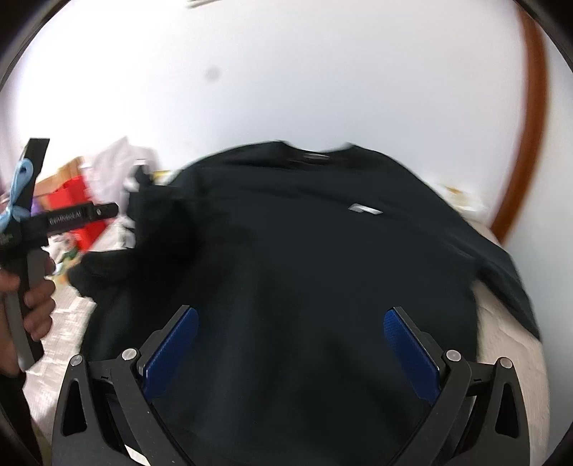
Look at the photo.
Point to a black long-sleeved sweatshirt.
(322, 258)

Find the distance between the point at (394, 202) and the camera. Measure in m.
0.385

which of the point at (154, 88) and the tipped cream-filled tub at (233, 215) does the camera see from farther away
Not in the image

